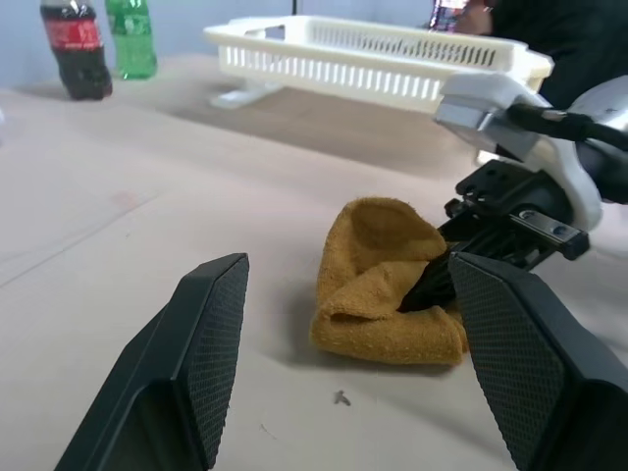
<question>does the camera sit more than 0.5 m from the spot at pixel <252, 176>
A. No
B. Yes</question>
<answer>A</answer>
